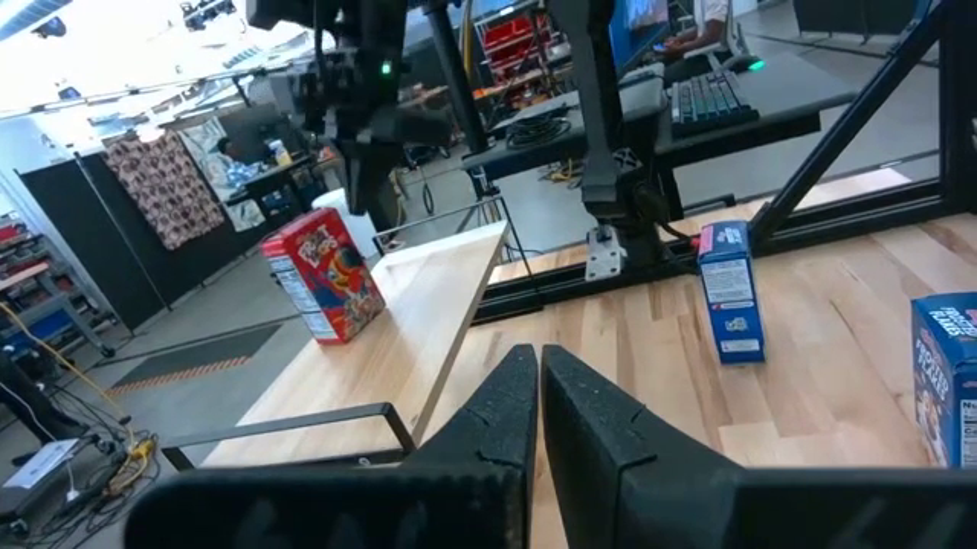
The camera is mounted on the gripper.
To sit at the horizontal centre of the frame, the blue cereal box at [944, 313] should move left.
Relative to the red box at [321, 269], the blue cereal box at [944, 313] is, in the camera's directions, 17.0 inches to the right, 1.2 inches down and 7.8 inches back.
